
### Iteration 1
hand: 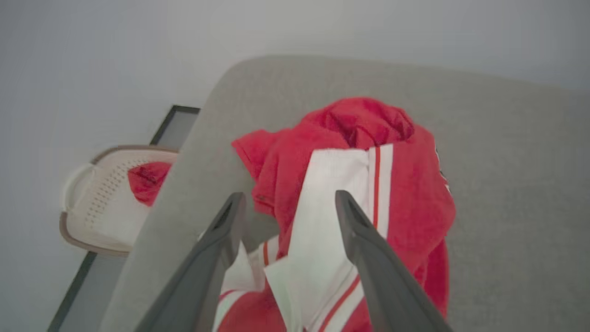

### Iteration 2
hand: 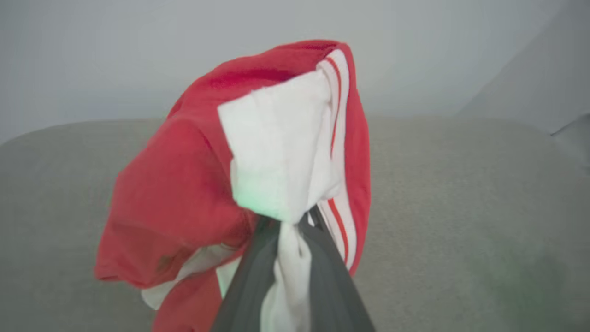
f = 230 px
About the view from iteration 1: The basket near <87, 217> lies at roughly 20in from the camera.
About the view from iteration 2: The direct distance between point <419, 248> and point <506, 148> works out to 17in.
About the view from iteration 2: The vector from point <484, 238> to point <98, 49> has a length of 26in.
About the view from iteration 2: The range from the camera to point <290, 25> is 15in.
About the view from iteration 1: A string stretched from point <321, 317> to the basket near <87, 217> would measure 24in.
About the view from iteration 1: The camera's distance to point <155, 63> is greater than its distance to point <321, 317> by 19in.
